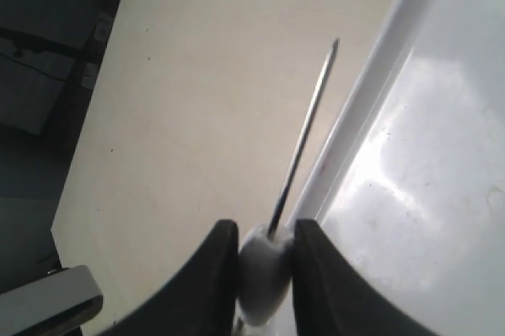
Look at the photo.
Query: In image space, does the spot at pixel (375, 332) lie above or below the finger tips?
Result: below
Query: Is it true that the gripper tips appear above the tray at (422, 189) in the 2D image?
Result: no
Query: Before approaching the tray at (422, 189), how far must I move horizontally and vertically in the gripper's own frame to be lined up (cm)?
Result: 7.5 cm to the right, 2.1 cm down
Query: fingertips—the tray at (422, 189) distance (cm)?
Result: 11.0 cm
